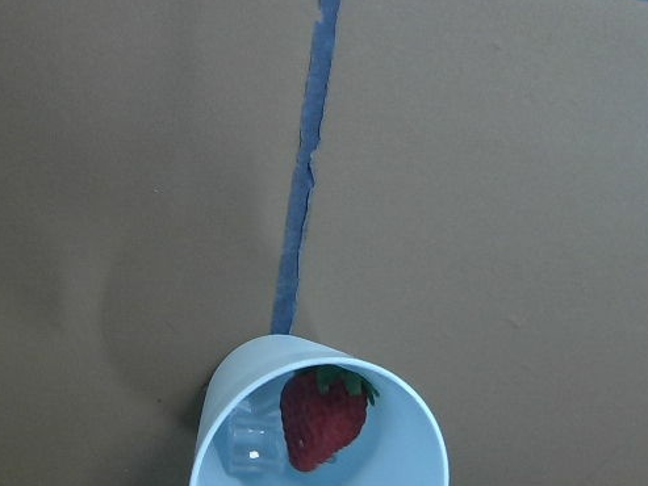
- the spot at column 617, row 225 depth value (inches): 11.6
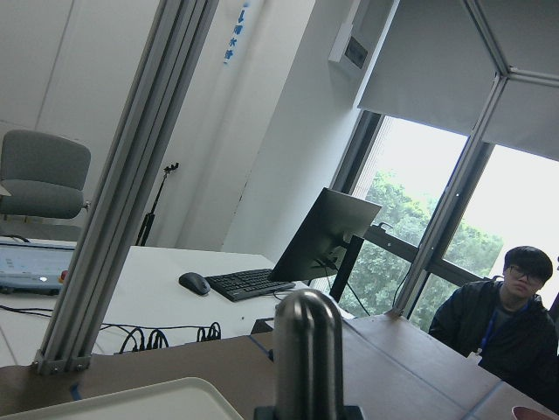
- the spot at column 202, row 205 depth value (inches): 106.4
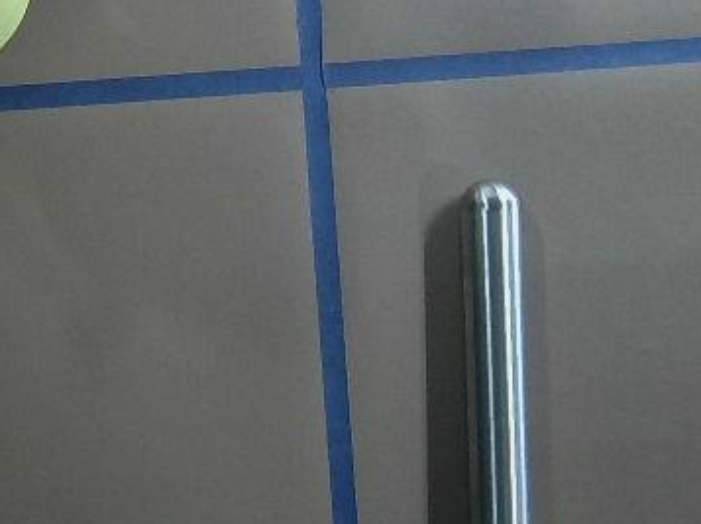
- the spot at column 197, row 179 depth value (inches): 14.0
